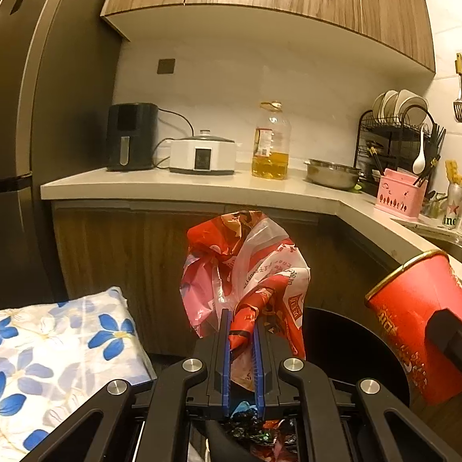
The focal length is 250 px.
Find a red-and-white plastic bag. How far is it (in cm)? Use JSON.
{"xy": [244, 265], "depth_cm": 13.1}
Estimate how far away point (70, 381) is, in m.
0.23
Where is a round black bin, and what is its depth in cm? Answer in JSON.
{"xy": [342, 347], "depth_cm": 30.6}
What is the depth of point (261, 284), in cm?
12.2
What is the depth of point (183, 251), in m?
0.75
